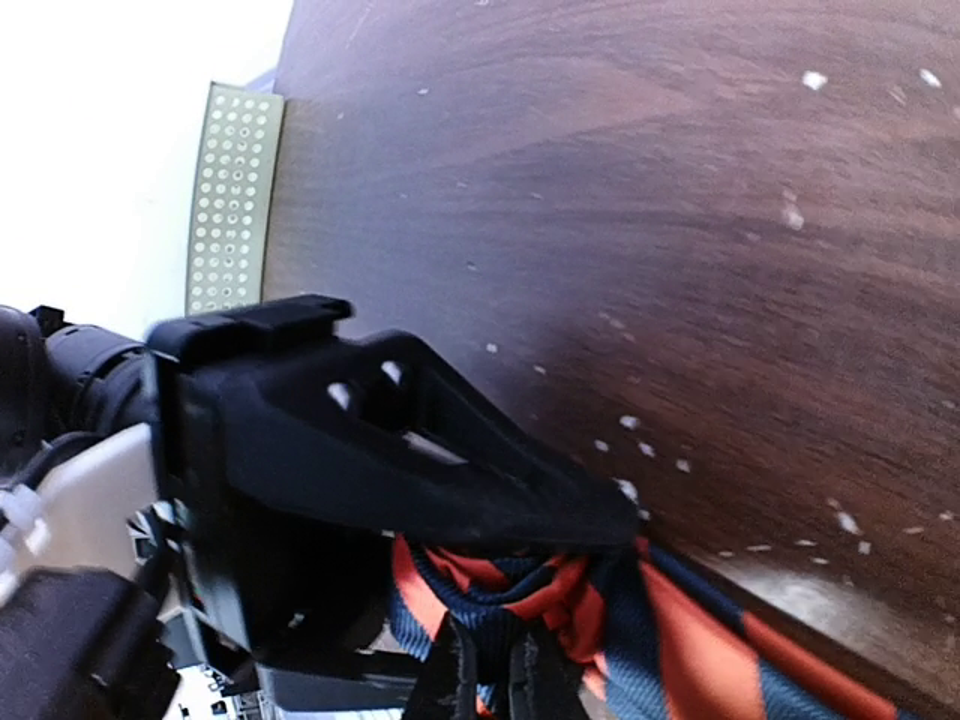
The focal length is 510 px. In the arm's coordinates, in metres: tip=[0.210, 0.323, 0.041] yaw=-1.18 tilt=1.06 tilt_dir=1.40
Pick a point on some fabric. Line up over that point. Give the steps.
Fabric: pixel (665, 648)
Spot straight below the gripper: (495, 629)
Error right in the image: about 0.023 m
Error up in the image: about -0.004 m
Image right, in the arm's axes = (cos(yaw), sin(yaw)) = (cos(-1.18), sin(-1.18)) = (0.381, -0.925)
Image up, in the arm's axes = (-sin(yaw), cos(yaw)) = (0.925, 0.381)
Move = error right * image right + error up * image up = 0.023 * (0.381, -0.925) + (-0.004) * (0.925, 0.381) = (0.005, -0.023) m
Goal = tip + move = (0.210, 0.323) + (0.005, -0.023) = (0.215, 0.300) m
Distance to move = sqrt(0.005^2 + (-0.023)^2) = 0.024 m
Lined up before the move (within 0.02 m)? 0.024 >= 0.02, so no
